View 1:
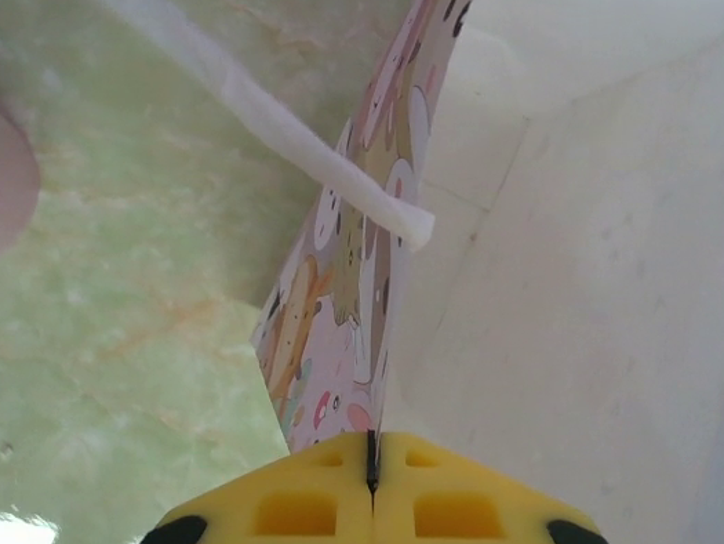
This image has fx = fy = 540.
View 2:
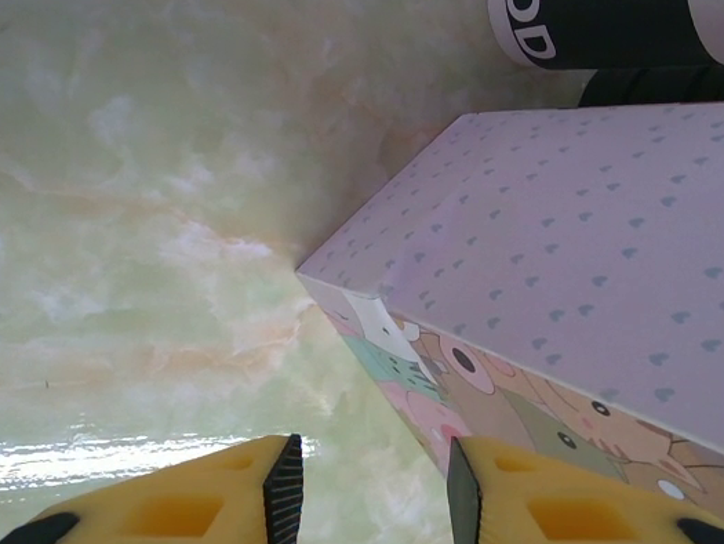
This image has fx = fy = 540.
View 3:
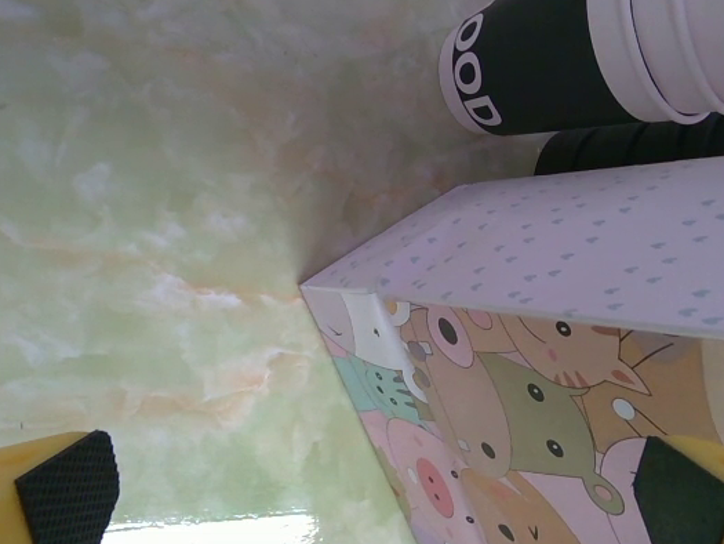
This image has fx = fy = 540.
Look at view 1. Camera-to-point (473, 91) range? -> Looks like 377 millimetres.
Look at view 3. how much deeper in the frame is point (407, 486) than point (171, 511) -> It's 46 millimetres farther away.
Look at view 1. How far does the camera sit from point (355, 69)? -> About 385 millimetres.
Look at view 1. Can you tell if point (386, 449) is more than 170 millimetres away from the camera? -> Nope.
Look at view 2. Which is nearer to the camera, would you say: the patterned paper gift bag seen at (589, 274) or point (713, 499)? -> Should be point (713, 499).
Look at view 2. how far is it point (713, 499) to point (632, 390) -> Just about 23 millimetres.
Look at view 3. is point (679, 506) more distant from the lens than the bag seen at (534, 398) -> Nope.
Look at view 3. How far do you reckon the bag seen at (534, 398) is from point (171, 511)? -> ~145 millimetres
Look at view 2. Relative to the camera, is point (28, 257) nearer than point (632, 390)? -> Nope.
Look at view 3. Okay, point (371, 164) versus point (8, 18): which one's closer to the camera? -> Point (8, 18) is closer.
